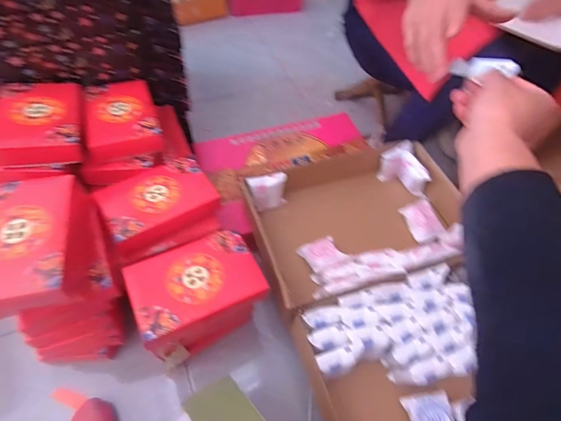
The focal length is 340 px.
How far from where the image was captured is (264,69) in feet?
4.469

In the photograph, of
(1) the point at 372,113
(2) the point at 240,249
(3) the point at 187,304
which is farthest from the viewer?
(1) the point at 372,113

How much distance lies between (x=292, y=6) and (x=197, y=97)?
0.821 meters

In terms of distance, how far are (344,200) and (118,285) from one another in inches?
22.44

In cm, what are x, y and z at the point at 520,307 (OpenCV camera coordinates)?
(14.7, 5.9, 20.7)

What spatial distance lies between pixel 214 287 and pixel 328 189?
46.2 centimetres

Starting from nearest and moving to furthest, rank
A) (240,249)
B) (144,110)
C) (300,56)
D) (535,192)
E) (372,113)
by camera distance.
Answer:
(535,192) < (240,249) < (144,110) < (372,113) < (300,56)

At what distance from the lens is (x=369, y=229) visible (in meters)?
0.899

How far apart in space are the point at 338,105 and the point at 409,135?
0.427 meters

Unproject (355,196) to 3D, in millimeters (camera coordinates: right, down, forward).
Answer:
(196, -37, 885)

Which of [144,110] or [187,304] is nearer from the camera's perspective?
[187,304]

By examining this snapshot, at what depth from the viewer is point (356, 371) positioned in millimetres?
617

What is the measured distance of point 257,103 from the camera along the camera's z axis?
121.1cm

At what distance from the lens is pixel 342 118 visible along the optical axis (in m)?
1.000

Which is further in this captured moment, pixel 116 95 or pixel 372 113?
pixel 372 113

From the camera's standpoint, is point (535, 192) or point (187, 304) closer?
point (535, 192)

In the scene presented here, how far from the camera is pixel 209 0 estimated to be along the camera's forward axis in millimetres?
1446

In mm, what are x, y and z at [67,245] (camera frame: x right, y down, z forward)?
(-301, 49, 475)

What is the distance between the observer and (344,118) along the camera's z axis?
100.2 centimetres

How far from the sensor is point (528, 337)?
0.639 ft

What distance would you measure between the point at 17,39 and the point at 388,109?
36.89 inches

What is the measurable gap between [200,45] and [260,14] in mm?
403

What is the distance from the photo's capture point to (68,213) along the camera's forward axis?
49.4 cm
